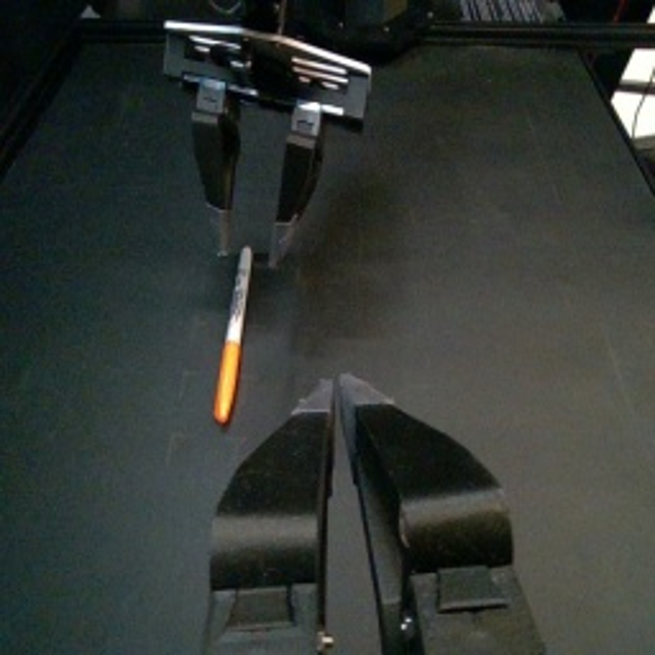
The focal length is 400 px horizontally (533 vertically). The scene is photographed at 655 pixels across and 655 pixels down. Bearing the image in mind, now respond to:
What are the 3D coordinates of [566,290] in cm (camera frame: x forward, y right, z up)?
(36.5, 22.1, 2.9)

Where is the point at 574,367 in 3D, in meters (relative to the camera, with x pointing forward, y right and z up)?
(0.329, 0.205, -0.022)

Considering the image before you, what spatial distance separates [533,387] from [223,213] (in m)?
0.263

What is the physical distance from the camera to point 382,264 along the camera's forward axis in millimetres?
379

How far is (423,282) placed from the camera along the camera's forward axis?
0.369m

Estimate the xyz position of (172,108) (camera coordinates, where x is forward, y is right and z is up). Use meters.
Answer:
(0.494, -0.191, 0.208)

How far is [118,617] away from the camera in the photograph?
0.246m

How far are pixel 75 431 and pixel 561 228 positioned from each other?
0.460 m

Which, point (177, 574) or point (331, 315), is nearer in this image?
point (177, 574)

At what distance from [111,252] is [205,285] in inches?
4.07

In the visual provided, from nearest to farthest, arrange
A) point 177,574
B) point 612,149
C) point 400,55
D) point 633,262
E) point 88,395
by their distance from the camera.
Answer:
point 177,574
point 88,395
point 633,262
point 612,149
point 400,55

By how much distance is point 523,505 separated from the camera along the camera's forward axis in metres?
0.279

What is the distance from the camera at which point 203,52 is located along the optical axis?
0.269 m

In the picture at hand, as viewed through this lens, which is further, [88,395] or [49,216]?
[49,216]

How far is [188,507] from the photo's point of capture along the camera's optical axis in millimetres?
277

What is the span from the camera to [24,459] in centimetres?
29.2

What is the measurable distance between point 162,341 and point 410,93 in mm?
383

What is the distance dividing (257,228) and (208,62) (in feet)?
0.463

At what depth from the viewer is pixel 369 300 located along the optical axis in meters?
0.359

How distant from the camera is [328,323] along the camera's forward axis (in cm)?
34.8

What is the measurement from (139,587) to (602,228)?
18.56 inches

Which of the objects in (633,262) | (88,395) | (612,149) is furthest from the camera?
(612,149)

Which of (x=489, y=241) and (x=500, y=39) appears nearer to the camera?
(x=489, y=241)
